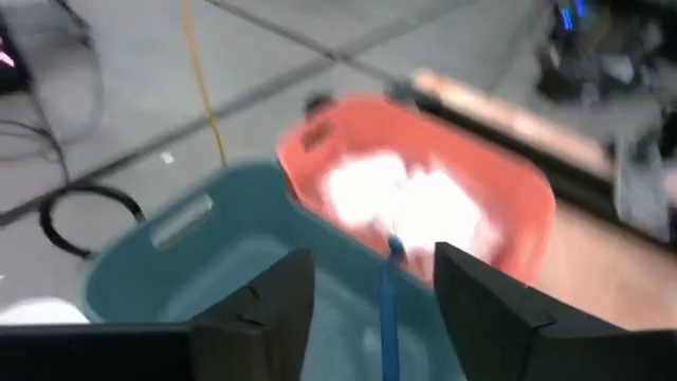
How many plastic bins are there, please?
Two bins.

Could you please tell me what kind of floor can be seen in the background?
It is a grey floor with dark lines across it, like large tiles.

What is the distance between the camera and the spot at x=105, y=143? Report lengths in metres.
1.53 m

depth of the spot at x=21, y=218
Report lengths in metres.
1.20 m

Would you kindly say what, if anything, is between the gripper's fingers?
A thin, upright blue object is between the fingers, though the blur makes it hard to tell whether they are touching it.

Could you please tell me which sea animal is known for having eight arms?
The octopus is known for having eight arms.

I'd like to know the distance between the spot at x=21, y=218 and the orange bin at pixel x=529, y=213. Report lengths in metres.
1.58 m

